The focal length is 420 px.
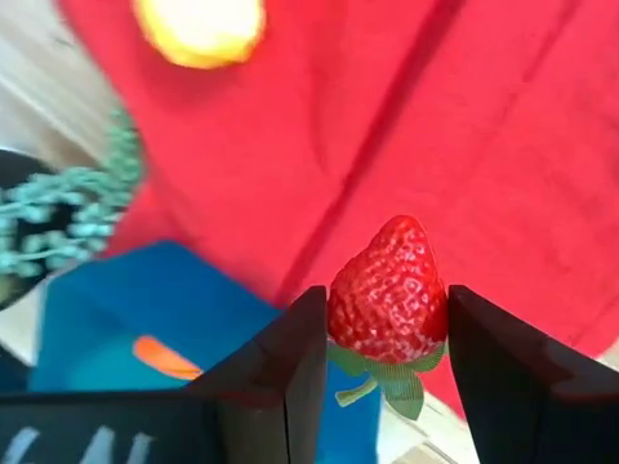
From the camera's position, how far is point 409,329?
0.301 ft

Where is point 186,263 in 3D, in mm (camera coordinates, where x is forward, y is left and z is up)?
(250, 70, -18)

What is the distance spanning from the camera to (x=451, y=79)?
165 millimetres

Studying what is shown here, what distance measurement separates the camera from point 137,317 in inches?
8.05

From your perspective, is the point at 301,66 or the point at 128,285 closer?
the point at 301,66

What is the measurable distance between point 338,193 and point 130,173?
12.7cm

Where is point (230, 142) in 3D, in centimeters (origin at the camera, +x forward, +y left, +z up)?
(22.1, 4.0, 4.6)

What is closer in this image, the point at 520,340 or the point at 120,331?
the point at 520,340

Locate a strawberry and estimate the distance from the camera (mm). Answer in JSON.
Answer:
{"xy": [386, 309], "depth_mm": 93}

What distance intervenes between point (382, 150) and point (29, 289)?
0.224 metres

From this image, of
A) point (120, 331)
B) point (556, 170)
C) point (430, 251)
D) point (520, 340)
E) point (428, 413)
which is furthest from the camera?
point (120, 331)

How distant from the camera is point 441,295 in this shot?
9.6 cm

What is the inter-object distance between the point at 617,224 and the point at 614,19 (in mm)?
82

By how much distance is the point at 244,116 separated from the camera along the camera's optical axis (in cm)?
21.3

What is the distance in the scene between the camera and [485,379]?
0.075 meters

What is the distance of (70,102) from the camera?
260mm

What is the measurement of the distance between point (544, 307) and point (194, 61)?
7.76 inches

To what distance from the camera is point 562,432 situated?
0.052 meters
